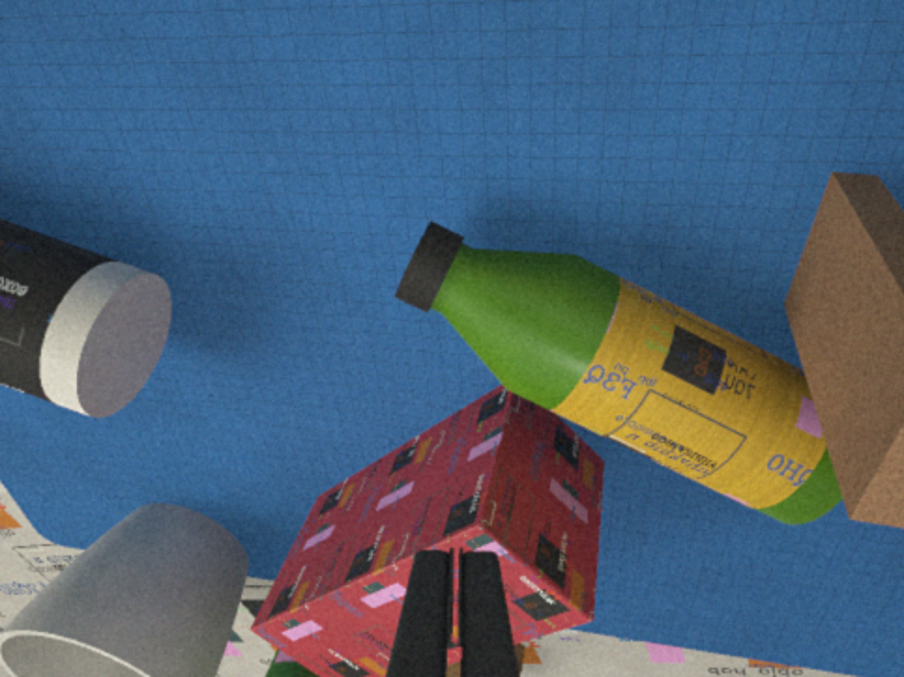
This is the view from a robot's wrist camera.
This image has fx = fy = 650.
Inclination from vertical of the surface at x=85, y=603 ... 5°
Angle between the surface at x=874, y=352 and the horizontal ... 90°
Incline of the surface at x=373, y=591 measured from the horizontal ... 0°
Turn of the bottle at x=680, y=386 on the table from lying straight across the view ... 23°
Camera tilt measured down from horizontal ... 52°
